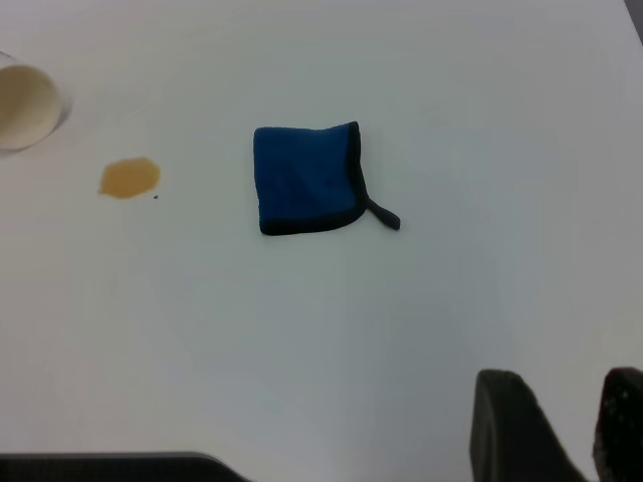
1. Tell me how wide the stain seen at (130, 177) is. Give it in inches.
Roughly 2.2 in.
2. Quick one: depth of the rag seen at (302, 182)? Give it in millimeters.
The camera is 582 mm from the rag seen at (302, 182).
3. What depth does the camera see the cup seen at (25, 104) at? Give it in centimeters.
Roughly 63.4 cm from the viewpoint.
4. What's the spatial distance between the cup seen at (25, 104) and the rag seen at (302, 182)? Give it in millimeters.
Best guess: 303 mm.
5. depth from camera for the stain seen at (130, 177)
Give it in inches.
Close to 24.0 in.
